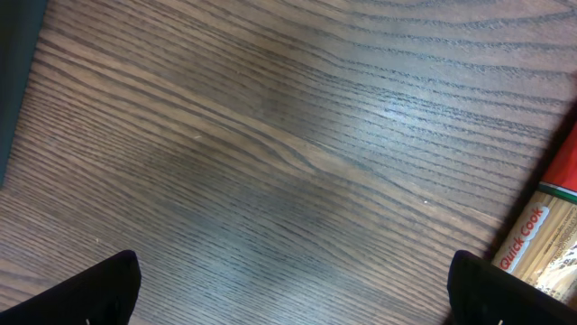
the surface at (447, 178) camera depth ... 18 centimeters
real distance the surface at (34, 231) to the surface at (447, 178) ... 28 centimeters
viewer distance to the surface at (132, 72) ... 18 centimeters
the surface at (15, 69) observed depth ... 17 centimeters
